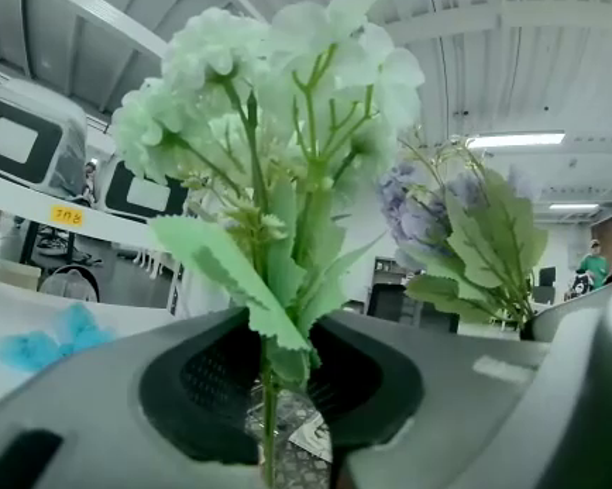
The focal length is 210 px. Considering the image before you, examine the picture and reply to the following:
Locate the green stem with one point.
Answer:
[267,403]

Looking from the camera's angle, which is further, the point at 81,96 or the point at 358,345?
the point at 81,96

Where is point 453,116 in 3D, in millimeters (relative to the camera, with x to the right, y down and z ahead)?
(1862, -1443, 2099)

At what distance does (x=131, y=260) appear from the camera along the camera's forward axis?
291.3 cm

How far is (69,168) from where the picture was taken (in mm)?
292

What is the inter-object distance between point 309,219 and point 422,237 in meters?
0.097

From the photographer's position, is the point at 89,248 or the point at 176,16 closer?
the point at 176,16

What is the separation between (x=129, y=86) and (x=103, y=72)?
0.097 meters

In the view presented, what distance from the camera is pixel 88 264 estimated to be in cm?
189.9

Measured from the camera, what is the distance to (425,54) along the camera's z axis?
137.2 cm

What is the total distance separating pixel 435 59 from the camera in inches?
55.37

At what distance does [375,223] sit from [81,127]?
4235 millimetres

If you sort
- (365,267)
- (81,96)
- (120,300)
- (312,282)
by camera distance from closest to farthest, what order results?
(312,282) < (81,96) < (120,300) < (365,267)

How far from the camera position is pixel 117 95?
44.8 cm

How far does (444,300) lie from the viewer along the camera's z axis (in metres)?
0.164

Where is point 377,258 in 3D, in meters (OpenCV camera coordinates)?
(1.380, 0.292, 4.194)

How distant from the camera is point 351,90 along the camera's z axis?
0.256 feet

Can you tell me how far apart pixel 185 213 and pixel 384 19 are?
2.039 metres
